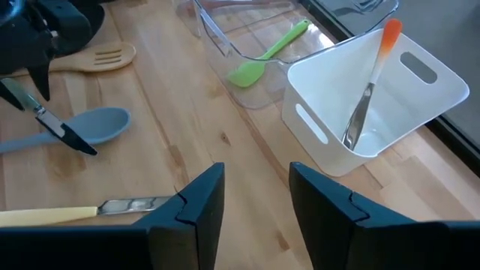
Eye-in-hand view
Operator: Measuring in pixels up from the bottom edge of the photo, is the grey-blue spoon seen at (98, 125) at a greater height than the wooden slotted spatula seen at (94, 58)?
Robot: no
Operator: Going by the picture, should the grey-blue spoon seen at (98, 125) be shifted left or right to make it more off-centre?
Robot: left
